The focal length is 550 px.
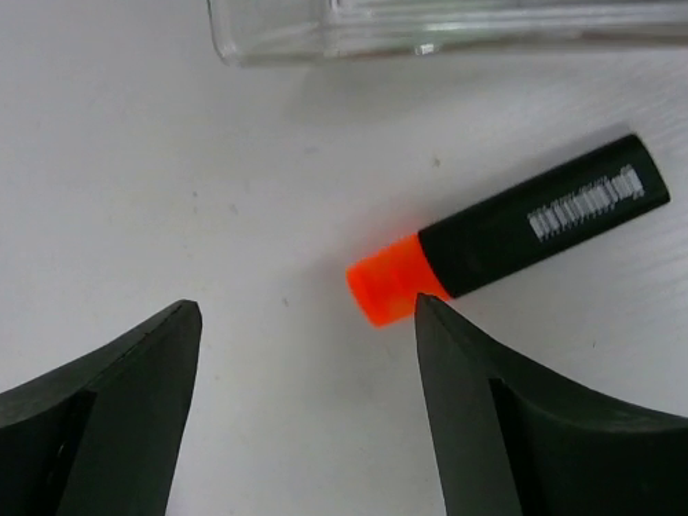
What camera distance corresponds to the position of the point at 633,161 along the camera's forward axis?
0.542 ft

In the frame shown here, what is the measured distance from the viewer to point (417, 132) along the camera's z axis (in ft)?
0.617

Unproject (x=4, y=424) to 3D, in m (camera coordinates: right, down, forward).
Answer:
(-0.042, 0.021, 0.066)

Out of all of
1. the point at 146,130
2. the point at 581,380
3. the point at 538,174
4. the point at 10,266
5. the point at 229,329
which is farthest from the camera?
the point at 10,266

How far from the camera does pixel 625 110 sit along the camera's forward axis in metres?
0.166

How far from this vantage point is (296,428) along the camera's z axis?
0.252 meters

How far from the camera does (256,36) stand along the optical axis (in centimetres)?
19.3

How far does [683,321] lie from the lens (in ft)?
0.599

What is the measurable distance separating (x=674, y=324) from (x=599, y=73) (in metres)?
0.087

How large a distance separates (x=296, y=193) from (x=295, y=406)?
0.327ft

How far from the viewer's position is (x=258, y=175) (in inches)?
8.39

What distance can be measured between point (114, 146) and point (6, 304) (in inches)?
4.99

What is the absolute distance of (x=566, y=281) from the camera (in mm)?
190

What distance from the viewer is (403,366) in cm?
22.3

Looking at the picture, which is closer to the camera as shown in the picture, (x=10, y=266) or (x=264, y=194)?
(x=264, y=194)

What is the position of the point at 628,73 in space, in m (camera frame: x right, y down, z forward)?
(0.085, -0.055, 0.162)

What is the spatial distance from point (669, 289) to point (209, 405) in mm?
201

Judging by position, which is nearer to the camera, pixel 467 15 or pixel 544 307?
pixel 467 15

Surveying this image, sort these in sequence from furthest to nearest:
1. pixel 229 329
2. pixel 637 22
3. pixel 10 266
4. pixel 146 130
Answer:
1. pixel 10 266
2. pixel 229 329
3. pixel 146 130
4. pixel 637 22

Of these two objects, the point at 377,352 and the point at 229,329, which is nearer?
the point at 377,352

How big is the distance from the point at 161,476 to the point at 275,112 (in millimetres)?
133

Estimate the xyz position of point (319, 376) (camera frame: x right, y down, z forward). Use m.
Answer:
(-0.011, 0.051, 0.238)
